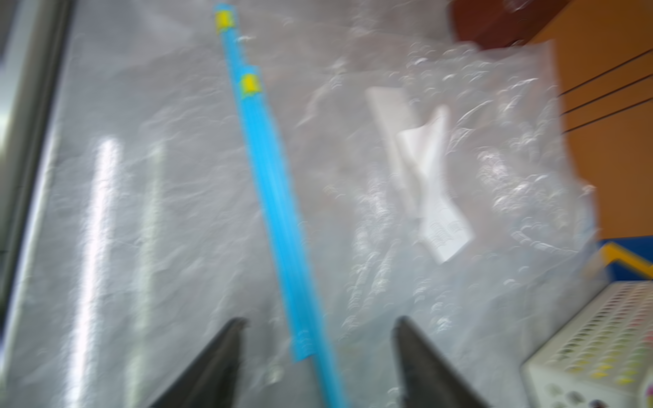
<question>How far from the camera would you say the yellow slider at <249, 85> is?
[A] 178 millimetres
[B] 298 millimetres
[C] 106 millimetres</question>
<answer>[A]</answer>
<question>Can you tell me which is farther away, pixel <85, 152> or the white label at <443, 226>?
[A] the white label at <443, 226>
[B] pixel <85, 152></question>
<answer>[A]</answer>
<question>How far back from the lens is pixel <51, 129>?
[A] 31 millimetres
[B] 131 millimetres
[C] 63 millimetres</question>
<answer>[B]</answer>
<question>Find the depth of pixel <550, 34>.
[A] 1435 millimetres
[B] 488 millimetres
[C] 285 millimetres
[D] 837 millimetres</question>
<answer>[B]</answer>
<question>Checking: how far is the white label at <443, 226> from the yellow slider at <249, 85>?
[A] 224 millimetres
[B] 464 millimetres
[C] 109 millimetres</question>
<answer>[A]</answer>
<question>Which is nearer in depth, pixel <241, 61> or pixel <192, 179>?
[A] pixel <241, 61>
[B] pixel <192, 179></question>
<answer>[B]</answer>
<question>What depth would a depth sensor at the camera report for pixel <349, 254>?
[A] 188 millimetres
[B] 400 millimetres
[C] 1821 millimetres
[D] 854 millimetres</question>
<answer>[A]</answer>
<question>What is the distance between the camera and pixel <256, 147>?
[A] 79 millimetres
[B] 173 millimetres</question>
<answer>[B]</answer>
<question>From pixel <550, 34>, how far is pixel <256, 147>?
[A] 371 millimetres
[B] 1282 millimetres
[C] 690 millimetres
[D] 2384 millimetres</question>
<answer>[C]</answer>
